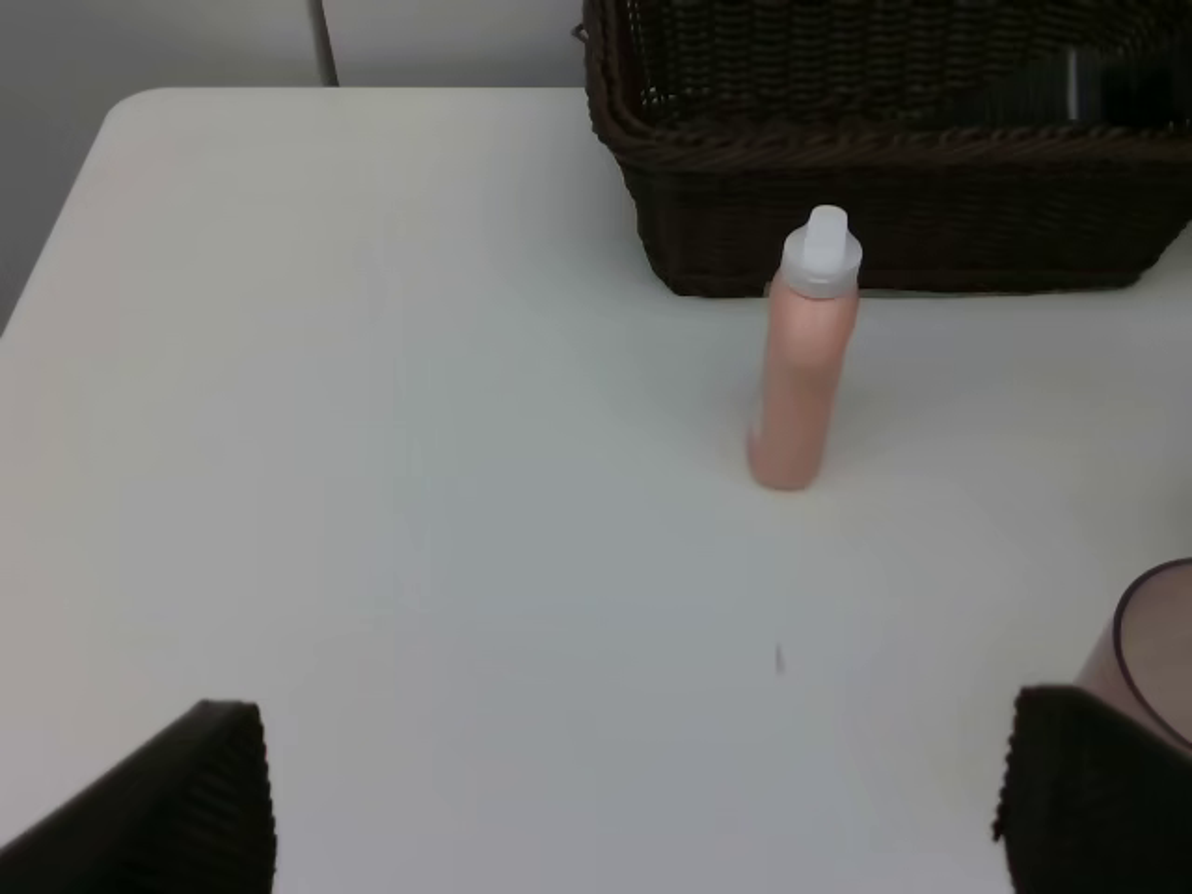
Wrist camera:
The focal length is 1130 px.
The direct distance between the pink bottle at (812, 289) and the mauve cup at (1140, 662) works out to 6.2 inches.
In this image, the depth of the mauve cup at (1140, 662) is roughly 12.7 inches.
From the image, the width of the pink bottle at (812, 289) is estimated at 1.1 inches.
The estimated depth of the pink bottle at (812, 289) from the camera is 15.5 inches.
